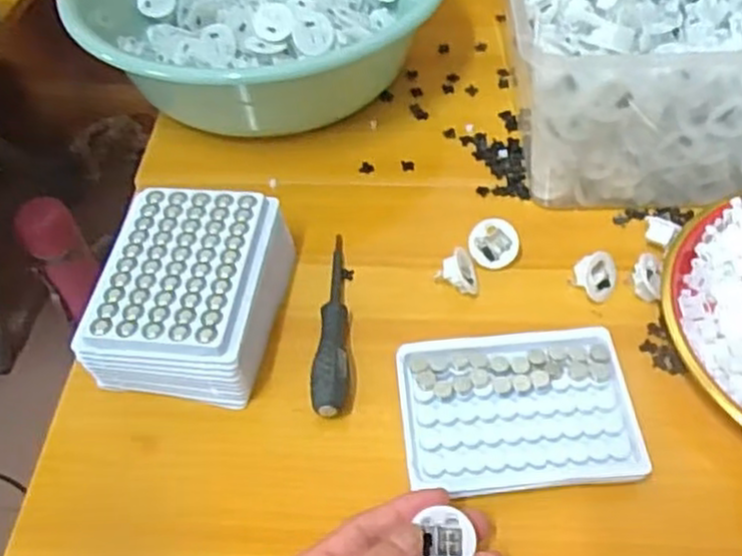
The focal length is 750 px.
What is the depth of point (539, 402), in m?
0.435
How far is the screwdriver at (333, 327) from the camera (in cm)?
48.6
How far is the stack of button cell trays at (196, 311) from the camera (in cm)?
47.8
